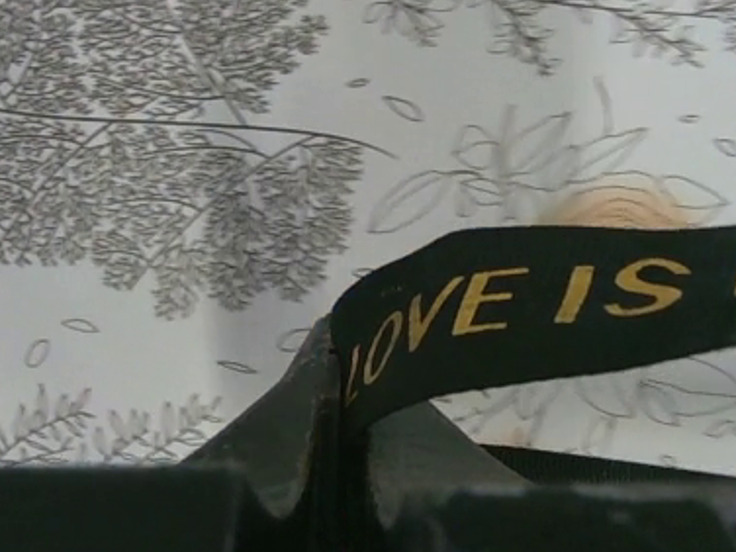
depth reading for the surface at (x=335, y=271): 0.173 m
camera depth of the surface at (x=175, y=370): 0.177 m
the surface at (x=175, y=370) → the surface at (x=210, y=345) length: 0.010 m
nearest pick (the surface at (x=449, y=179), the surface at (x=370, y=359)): The surface at (x=370, y=359)
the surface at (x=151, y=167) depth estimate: 0.168 m
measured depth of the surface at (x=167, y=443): 0.180 m
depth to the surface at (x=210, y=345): 0.176 m
